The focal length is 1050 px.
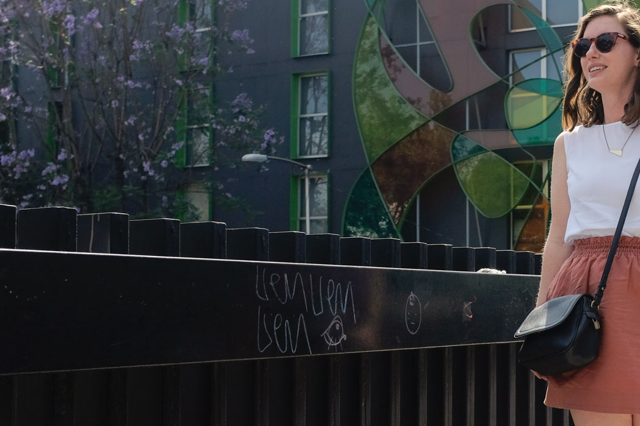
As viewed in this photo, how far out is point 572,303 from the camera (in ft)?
9.80

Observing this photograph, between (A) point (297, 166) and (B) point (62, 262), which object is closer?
(B) point (62, 262)

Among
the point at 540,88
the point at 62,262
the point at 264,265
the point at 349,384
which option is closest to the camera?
the point at 62,262

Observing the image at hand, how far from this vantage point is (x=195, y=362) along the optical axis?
2.48 meters

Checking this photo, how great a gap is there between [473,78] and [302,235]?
81.9 feet

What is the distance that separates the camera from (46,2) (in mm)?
27672

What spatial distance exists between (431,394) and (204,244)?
1286mm

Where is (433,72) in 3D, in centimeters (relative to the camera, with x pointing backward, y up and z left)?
(-2833, 378, -307)

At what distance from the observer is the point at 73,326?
2.13 meters

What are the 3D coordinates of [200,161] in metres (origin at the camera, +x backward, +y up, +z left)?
(-29.76, 1.42, 3.32)

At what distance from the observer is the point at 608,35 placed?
325 centimetres

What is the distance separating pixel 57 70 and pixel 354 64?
7.94m

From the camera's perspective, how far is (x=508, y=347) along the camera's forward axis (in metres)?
4.14

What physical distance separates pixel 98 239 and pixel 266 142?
27132 mm

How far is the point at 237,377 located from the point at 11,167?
27.0 meters

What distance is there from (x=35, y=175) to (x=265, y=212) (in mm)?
6253

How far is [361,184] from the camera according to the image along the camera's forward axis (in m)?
28.6

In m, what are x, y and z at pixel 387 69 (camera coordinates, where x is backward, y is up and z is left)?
(-28.29, 3.84, -1.81)

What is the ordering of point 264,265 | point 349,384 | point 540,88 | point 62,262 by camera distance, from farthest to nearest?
point 540,88 > point 349,384 > point 264,265 > point 62,262

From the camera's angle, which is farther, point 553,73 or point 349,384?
point 553,73

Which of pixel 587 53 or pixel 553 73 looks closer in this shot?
pixel 587 53

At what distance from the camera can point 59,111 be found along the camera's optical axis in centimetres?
3141

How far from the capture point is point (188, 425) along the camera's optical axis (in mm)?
2647
